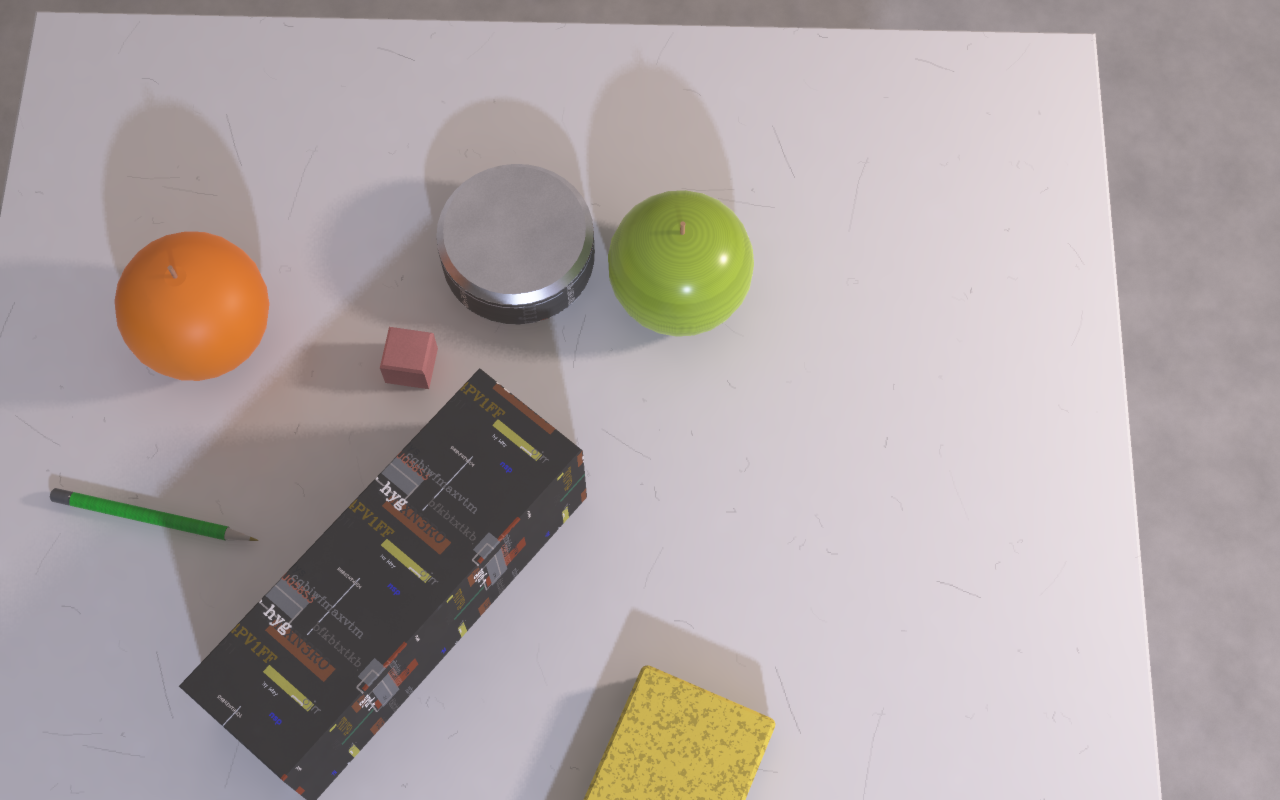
| depth of the block near <409, 357> | 898 mm |
| the pen near <147, 515> range from camera | 884 mm |
| nearest to cam (the box near <391, 586>|the spot at <565, 75>) | the box near <391, 586> |
| the spot at <284, 690> distance from the can near <516, 244> | 271 mm |
| the can near <516, 244> range from camera | 910 mm |
| Distance (the pen near <147, 515>, the spot at <296, 723>) | 170 mm |
